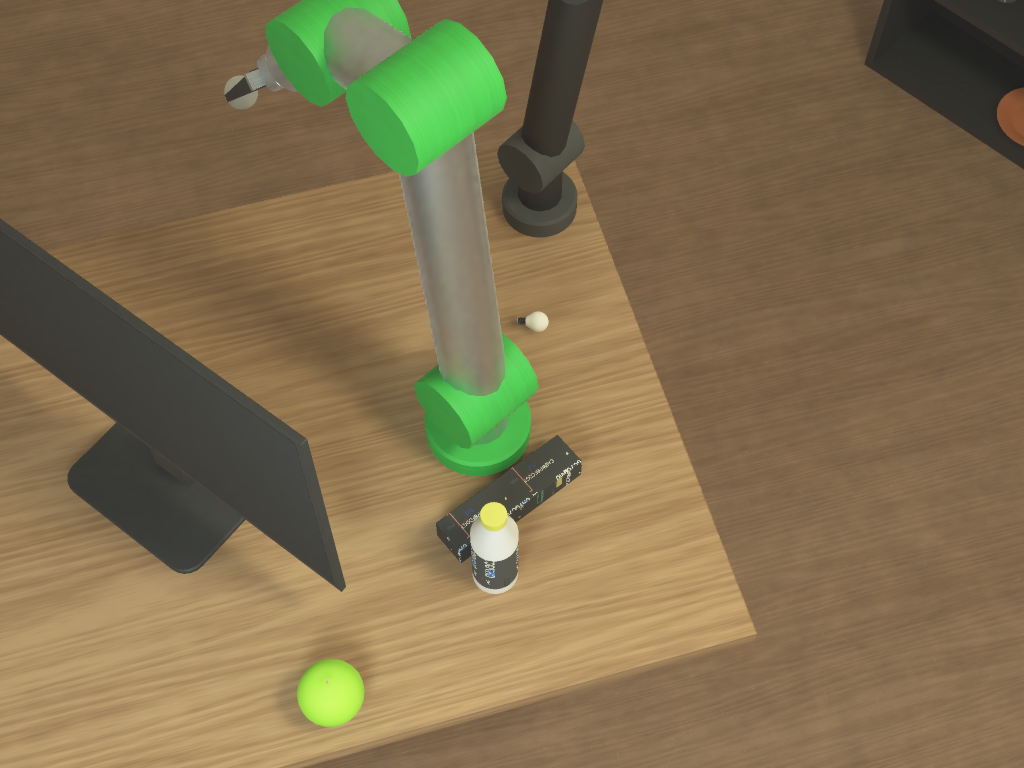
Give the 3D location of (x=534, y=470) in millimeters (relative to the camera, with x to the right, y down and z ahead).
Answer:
(28, 106, 1811)

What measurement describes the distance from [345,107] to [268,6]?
0.34m

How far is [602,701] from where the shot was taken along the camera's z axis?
2456 mm

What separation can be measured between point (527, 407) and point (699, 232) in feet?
3.83

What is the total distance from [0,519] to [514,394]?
25.85 inches

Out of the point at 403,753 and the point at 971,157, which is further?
the point at 971,157

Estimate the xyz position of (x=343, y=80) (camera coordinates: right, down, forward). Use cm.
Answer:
(-16.6, -29.9, 145.3)

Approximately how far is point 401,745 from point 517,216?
939 millimetres

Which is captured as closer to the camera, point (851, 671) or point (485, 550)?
point (485, 550)

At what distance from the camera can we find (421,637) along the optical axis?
1.75 metres

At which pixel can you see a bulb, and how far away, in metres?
[534,321], 1.934 metres

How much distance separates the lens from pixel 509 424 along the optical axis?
1.85 meters

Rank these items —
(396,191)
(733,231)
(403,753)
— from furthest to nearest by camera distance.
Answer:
1. (733,231)
2. (403,753)
3. (396,191)

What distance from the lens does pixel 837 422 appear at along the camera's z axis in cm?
271.4

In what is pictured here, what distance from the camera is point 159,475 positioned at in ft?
6.04

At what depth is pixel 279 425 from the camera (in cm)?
136.3

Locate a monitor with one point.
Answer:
(166, 419)

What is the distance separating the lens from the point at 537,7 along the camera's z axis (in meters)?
3.22

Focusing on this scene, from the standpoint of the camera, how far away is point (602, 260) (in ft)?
6.60
